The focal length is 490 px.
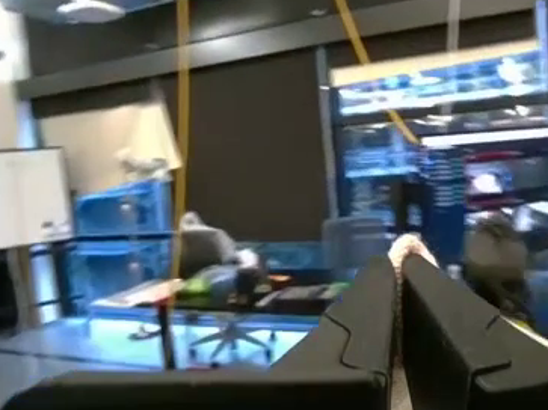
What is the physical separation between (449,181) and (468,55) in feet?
5.601

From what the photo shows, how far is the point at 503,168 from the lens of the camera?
1.055m

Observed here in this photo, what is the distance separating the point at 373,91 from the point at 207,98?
46.86 inches

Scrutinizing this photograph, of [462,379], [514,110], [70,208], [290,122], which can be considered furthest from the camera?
[70,208]

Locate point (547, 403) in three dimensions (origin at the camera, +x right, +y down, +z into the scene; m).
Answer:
(0.024, 0.017, 0.040)

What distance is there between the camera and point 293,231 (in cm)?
324.8

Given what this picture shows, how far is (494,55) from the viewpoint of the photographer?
2.393 meters

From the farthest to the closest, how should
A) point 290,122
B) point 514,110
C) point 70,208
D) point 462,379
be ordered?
point 70,208, point 290,122, point 514,110, point 462,379

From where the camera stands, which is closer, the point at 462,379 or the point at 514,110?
the point at 462,379

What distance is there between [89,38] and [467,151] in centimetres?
340.0

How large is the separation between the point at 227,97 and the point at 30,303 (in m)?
2.527

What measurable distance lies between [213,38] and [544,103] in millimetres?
2074

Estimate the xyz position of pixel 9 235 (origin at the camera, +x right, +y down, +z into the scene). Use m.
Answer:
(-1.928, 0.224, 3.922)

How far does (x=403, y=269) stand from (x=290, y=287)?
7.886 ft

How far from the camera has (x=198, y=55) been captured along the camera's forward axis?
3.320m

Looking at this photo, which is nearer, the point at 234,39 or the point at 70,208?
the point at 234,39

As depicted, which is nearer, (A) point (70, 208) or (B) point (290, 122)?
(B) point (290, 122)

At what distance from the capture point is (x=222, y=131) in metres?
3.377

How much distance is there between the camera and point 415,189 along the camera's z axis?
3.645ft

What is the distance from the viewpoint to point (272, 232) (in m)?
3.322

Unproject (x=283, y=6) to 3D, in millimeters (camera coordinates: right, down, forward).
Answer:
(60, -1208, 2954)

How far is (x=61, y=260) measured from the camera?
4.348m

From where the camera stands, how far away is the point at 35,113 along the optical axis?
13.707 feet
